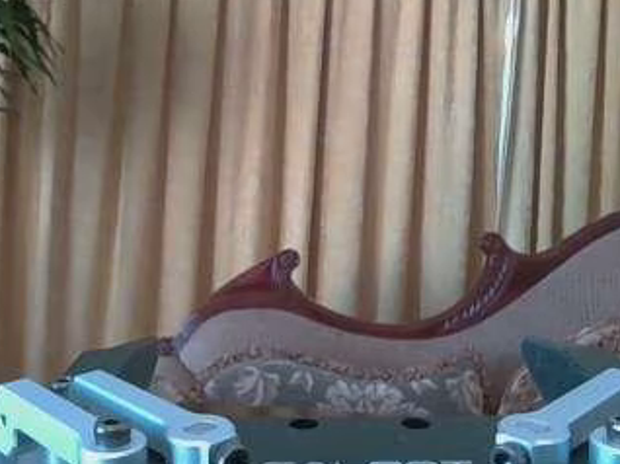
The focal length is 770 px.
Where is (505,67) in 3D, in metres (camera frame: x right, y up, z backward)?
(0.671, 0.567, -2.601)

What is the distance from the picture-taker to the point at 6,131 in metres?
2.600

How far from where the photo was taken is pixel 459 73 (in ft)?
8.482

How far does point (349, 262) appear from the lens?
262.2 cm

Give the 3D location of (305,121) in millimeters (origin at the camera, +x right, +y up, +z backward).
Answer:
(-17, 379, -2609)

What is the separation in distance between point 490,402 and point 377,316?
31.06 inches

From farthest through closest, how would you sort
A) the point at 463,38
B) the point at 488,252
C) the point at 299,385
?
the point at 463,38 > the point at 488,252 > the point at 299,385

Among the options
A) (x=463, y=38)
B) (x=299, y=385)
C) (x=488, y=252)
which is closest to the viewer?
(x=299, y=385)

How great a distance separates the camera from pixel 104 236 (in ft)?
8.723

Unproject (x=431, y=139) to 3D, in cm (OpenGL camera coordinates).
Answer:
(41.8, 32.1, -263.0)

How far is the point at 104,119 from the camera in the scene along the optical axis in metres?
2.611

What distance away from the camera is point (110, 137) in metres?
2.618

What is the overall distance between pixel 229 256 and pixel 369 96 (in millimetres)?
733

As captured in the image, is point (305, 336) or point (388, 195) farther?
point (388, 195)

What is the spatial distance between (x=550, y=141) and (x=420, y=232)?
0.553m

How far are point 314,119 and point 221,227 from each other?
0.491 m

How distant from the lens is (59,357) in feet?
8.454

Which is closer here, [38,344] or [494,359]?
[494,359]

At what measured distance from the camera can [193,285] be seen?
2.647 metres

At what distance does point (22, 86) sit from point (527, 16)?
1.753 meters

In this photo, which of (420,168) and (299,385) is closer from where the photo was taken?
(299,385)

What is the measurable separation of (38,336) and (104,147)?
0.679 metres

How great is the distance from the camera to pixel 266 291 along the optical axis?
2.110 meters
